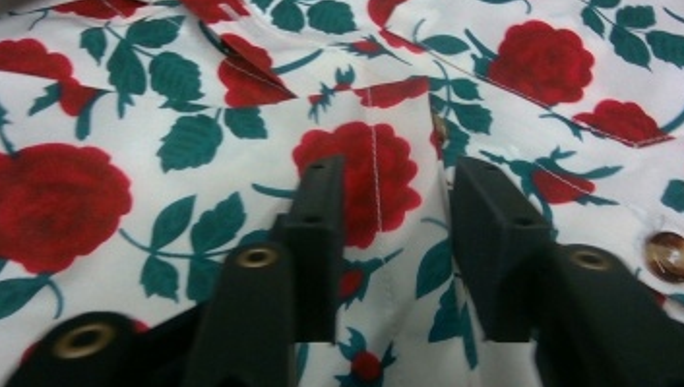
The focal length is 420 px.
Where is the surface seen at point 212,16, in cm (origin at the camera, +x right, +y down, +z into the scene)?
(-4.0, -5.6, 13.1)

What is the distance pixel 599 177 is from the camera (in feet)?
0.368

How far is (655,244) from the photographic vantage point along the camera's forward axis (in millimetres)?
102

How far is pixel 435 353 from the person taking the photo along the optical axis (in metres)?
0.095

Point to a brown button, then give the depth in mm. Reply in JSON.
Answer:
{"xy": [673, 256], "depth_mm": 100}

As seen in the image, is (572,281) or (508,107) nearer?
(572,281)

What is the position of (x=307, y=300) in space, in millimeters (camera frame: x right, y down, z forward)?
(-6, 19, 77)

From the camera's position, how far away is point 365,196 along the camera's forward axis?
4.31 inches

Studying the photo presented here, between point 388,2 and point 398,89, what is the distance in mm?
42

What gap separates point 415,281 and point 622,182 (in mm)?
65

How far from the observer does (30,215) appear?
10.6 centimetres

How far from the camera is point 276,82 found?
0.128m

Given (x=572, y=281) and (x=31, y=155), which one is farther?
(x=31, y=155)

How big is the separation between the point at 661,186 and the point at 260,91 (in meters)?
0.117

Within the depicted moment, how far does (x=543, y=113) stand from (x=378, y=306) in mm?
76

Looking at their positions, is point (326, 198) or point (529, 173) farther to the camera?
point (529, 173)

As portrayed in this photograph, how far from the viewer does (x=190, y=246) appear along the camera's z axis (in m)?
0.108

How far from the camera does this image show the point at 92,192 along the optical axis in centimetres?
11.0

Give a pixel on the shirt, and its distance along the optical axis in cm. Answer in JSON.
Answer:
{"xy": [549, 62], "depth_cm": 13.0}
